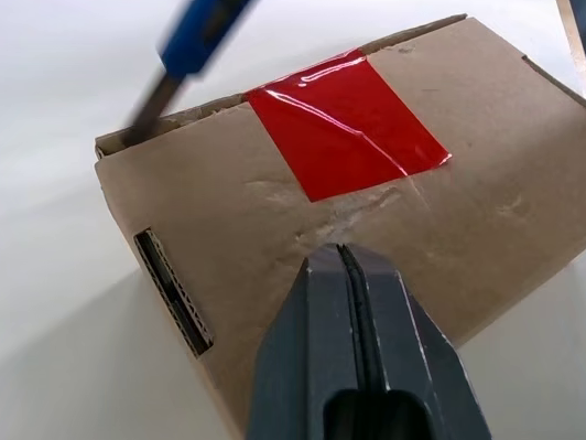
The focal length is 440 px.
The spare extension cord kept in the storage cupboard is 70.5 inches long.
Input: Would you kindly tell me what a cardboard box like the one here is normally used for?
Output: A cardboard box is normally used for storing, packing or shipping things.
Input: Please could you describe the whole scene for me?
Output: A brown cardboard box with a piece of shiny red tape across one edge sits on a pale surface. A blurry tool with a blue handle reaches in from the top towards the edge of the box. A dark gripper points into the view from the bottom.
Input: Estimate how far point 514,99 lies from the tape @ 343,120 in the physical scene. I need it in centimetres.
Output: 6.3
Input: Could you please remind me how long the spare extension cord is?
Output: The spare extension cord is 70.5 inches long.
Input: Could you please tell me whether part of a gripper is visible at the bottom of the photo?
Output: Yes, part of a dark gripper is visible at the bottom.
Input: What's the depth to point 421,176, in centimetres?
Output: 12.6
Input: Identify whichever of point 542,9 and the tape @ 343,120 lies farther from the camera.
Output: point 542,9
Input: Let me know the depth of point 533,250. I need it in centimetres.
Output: 11.4
